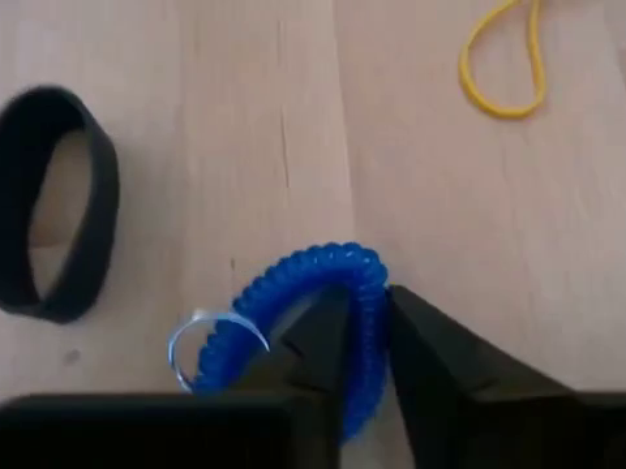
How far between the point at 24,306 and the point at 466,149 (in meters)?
0.112

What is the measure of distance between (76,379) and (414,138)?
103mm

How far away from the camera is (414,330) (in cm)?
8.0

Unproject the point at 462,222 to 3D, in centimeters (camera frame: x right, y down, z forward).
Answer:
(4.0, -0.3, 11.1)

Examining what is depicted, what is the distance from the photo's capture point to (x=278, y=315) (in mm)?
98

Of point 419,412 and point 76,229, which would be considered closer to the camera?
point 419,412

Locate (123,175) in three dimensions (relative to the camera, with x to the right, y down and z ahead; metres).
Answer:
(-0.048, -0.015, 0.110)

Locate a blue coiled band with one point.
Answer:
(295, 306)

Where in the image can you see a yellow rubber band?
[502, 65]

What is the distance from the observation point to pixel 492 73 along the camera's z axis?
0.398ft

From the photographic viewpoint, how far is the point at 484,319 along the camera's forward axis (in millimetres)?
105

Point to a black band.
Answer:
[47,201]

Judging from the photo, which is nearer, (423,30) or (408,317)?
(408,317)

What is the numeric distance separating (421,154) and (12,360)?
0.112m

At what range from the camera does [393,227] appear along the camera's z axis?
0.110 meters

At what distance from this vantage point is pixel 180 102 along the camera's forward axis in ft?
0.377

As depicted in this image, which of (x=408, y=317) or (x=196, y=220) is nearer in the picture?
(x=408, y=317)

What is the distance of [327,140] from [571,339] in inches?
3.23

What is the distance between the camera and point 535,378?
2.39 inches

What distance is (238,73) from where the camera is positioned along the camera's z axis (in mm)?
118
